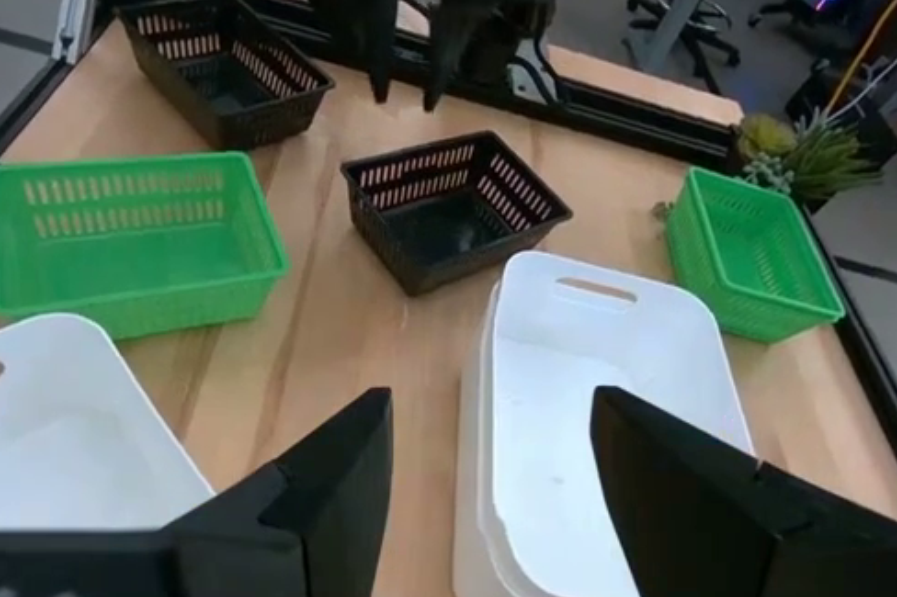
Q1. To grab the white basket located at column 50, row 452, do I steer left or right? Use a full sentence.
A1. Relative to the gripper, the white basket located at column 50, row 452 is on the left.

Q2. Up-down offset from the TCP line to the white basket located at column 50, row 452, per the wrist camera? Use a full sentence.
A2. Aligning the fingers with the white basket located at column 50, row 452, as seen in the wrist camera, takes a vertical move of 12.2 cm down.

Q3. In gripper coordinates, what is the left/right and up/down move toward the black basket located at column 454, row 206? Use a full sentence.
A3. To line the gripper up with the black basket located at column 454, row 206 in its own frame, it should move 0.7 cm right and 4.1 cm down.

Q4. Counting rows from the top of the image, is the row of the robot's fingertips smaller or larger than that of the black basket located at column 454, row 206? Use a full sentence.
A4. The row number is larger for the robot's fingertips.

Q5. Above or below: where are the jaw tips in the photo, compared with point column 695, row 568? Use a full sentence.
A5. The jaw tips appear above point column 695, row 568 in the photo.

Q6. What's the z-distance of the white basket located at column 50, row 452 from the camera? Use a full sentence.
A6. In this image, the depth of the white basket located at column 50, row 452 is roughly 30.7 cm.

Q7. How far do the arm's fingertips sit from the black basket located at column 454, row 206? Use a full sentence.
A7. Measured from the fingertips, the black basket located at column 454, row 206 is 41.5 cm away.

